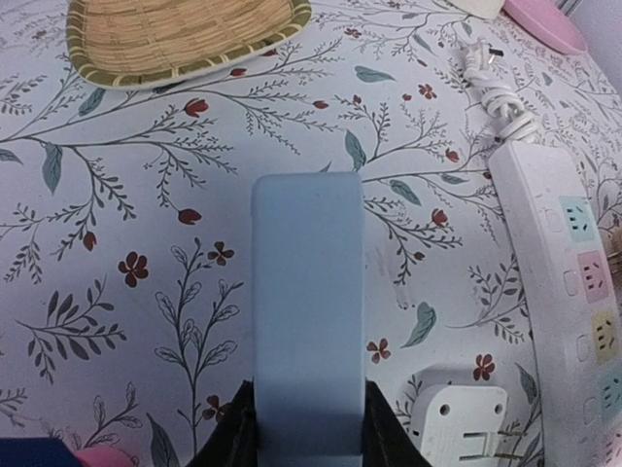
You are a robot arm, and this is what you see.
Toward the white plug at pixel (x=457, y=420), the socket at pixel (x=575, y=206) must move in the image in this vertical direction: down.
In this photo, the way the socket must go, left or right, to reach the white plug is left.
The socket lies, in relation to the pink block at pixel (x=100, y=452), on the right side of it in the image.
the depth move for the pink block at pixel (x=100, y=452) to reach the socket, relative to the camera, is farther
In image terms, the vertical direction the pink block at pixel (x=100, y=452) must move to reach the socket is up.
